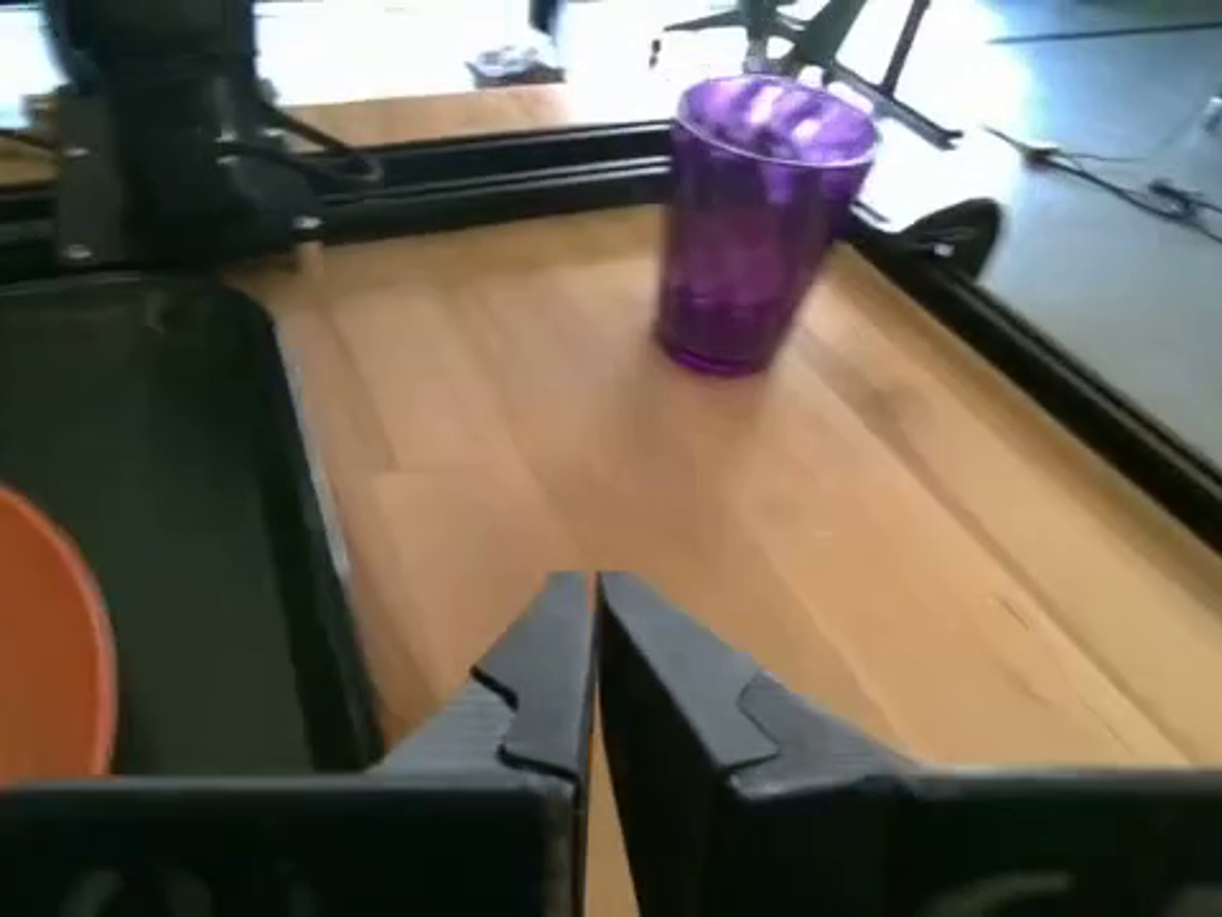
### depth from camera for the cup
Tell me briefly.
Somewhere near 0.341 m.

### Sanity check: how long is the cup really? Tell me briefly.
Around 0.138 m long.

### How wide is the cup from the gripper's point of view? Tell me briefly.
roughly 0.072 m

